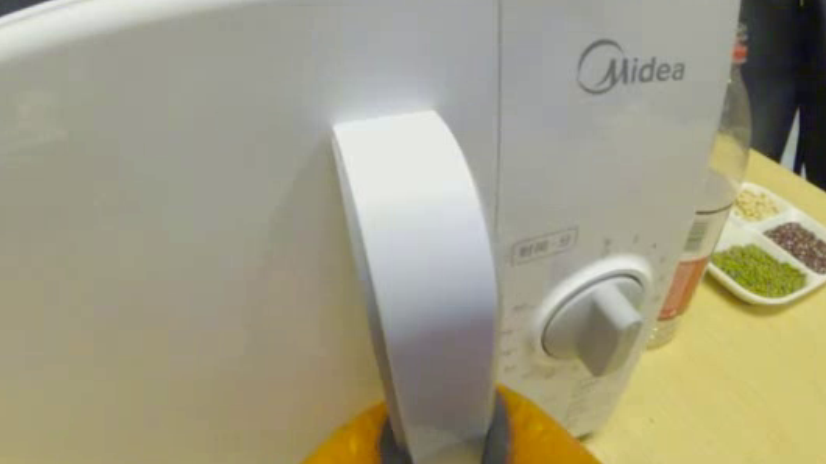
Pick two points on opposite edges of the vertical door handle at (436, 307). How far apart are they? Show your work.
Actual size ~ 2.3 cm
Edges: (371, 322), (496, 295)
Size in the image = sqrt((496 - 371)**2 + (322 - 295)**2) = 128 px
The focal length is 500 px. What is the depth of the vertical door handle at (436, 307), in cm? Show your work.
Depth = focal length * actual size / size in the image = 500 * 2.3 / 128 = 9.0 cm
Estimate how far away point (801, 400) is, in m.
0.239
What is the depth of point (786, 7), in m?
0.676
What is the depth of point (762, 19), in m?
0.697
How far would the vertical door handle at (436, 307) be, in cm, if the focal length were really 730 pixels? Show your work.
Depth = focal length * actual size / size in the image = 730 * 2.3 / 128 = 13.1 cm
